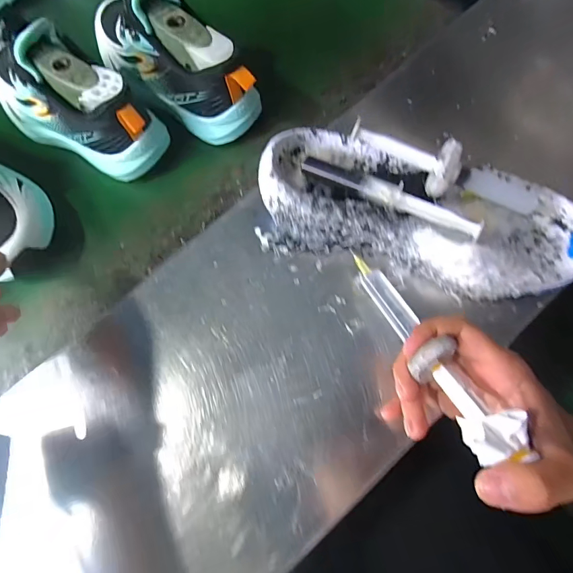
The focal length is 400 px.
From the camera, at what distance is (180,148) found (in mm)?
409

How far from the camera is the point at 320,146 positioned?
12.73 inches

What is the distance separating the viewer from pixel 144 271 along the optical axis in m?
0.372

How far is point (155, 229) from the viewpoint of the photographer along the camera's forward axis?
385 mm

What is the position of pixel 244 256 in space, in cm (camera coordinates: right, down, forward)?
(-3.5, -2.6, 33.8)

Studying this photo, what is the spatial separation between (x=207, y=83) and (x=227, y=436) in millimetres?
293

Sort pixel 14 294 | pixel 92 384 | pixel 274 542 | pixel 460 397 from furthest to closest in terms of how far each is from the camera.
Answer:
pixel 14 294, pixel 92 384, pixel 274 542, pixel 460 397

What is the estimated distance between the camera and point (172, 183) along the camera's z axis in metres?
0.399

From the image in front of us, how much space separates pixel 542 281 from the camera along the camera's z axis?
27.7 centimetres

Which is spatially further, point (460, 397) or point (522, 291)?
point (522, 291)

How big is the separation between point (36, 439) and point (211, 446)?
14.5 centimetres

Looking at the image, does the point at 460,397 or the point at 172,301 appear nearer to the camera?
the point at 460,397

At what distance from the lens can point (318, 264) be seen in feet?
1.083

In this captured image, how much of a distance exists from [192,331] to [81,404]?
104 mm

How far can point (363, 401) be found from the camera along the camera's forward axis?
0.298m

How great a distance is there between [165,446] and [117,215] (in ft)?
0.737

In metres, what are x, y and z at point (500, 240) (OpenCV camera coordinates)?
(0.159, -0.035, 0.294)

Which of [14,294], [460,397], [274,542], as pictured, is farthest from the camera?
[14,294]

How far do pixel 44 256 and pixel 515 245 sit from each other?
0.412 meters

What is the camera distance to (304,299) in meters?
0.323

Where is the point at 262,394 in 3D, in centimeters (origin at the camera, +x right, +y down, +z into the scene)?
(-1.8, 8.3, 30.8)

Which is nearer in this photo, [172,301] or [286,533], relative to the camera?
[286,533]

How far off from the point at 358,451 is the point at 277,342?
3.89 inches
